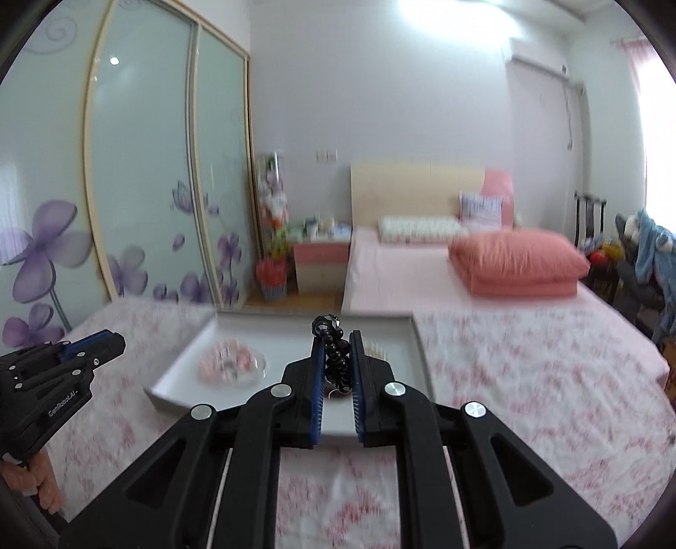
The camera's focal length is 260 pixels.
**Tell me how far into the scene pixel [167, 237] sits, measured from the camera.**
120 centimetres

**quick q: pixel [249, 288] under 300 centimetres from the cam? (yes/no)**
yes

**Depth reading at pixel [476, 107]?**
174 centimetres

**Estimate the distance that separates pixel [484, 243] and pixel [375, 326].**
100 centimetres

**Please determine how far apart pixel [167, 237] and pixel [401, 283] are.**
127 centimetres

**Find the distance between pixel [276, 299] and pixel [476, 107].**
246 centimetres

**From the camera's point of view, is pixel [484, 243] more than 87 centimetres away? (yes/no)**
yes

